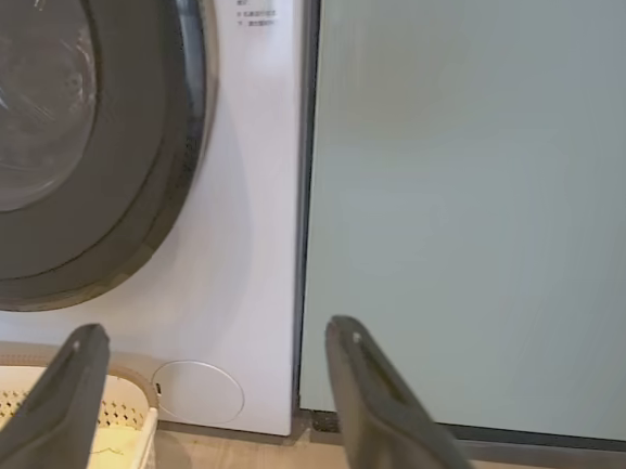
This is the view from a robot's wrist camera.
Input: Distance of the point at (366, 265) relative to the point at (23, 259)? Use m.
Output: Around 0.327 m, point to point.
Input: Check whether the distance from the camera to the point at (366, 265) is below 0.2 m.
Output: No.
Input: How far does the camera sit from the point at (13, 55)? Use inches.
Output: The camera is 17.4 in from the point at (13, 55).
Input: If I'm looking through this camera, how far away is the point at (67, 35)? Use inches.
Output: The depth is 16.5 in.
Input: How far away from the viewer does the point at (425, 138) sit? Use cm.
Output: Somewhere near 44.0 cm.
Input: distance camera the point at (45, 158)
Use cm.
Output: Somewhere near 48.6 cm.
